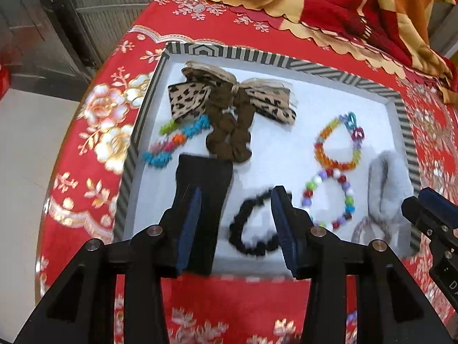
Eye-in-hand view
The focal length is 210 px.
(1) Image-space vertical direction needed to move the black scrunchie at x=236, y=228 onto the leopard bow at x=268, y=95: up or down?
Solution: Up
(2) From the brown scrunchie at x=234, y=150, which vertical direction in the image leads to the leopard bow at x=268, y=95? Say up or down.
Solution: Up
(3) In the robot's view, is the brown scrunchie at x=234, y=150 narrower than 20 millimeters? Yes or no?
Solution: No
